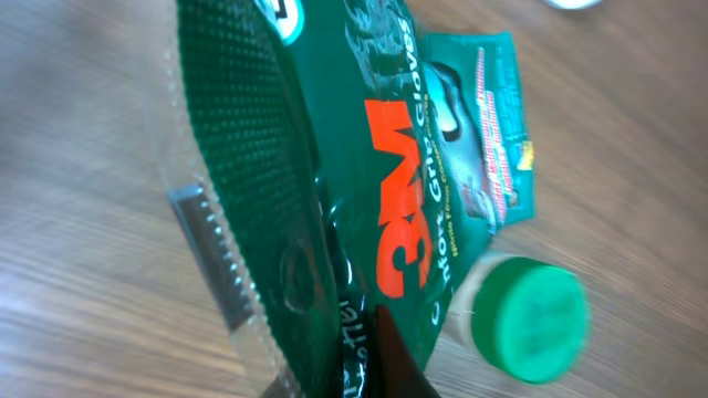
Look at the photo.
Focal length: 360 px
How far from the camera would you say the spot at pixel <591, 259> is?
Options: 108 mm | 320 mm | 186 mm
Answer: 320 mm
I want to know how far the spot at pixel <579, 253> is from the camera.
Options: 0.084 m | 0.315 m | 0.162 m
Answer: 0.315 m
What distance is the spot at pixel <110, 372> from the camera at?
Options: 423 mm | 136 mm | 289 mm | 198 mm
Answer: 198 mm
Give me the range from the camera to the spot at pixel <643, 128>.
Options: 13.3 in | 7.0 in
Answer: 13.3 in
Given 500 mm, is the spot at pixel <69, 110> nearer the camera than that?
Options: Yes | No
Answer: Yes
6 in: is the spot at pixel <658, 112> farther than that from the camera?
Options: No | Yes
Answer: Yes
